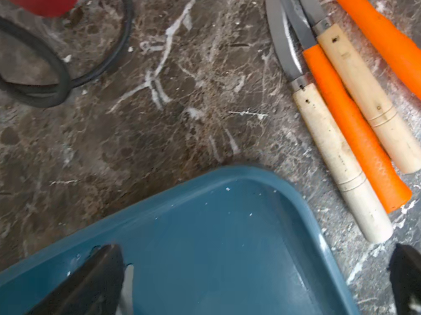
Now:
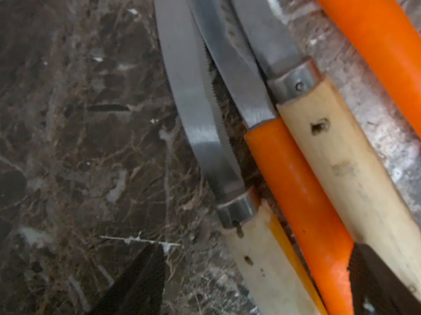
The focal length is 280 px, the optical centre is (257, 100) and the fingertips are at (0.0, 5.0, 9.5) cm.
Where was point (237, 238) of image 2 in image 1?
[302, 92]
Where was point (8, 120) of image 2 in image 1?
[192, 52]
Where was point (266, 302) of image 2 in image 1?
[316, 120]
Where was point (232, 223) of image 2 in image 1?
[299, 87]
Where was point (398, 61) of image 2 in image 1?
[364, 16]
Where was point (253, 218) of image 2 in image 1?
[308, 85]
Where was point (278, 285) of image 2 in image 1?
[321, 112]
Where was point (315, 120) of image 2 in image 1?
[333, 36]
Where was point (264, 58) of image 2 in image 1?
[311, 16]
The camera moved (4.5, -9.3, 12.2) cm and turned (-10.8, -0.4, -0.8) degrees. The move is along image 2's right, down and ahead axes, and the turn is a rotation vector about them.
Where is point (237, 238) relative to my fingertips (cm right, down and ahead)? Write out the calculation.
Same point in image 1: (302, 92)
Lens distortion: small
With the camera's turn undone = (302, 92) rotated by (10.8, 0.4, 0.8) degrees = (306, 39)
Disparity in y = 39 - 238 = -199 px
Pixels from centre = 39 - 100 = -61 px
Depth = (focal length × move down - pixels from centre × move ahead) / disparity = (280 × (-9.3) - (-61) × 12.2) / (-199) = (-2604 - (-744.2)) / (-199) = -1859.8 / (-199) = 9.3 cm
Right of the camera ≈ -0.7 cm
Down from the camera ≈ 4.3 cm
From the fingertips = (right, down, depth) - fingertips = (-0.7, 4.3, 9.3) - (0.0, 5.0, 9.5) = (-0.7, -0.7, -0.2) cm
Is that point where the fingertips would close? yes
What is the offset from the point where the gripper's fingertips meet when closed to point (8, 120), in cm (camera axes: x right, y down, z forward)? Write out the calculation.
Same point in image 1: (192, 52)
Lens distortion: small
With the camera's turn undone = (192, 52) rotated by (10.8, 0.4, 0.8) degrees = (192, -6)
Disparity in x = 192 - 8 = 184 px
Pixels from centre = 192 - 257 = -65 px
Depth = (focal length × move right - pixels from centre × move ahead) / disparity = (280 × 4.5 - (-65) × 12.2) / 184 = (1260 - (-793)) / 184 = 2053 / 184 = 11.2 cm
Right of the camera = (x - centre x) × depth / focal length = (8 - 257) × 11.2 / 280 = -10.0 cm
Down from the camera = (y - centre y) × depth / focal length = (120 - 100) × 11.2 / 280 = 0.8 cm
From the fingertips = (right, down, depth) - fingertips = (-10.0, 0.8, 11.2) - (0.0, 5.0, 9.5) = (-10.0, -4.2, 1.7) cm
Is that point where the fingertips would close? no
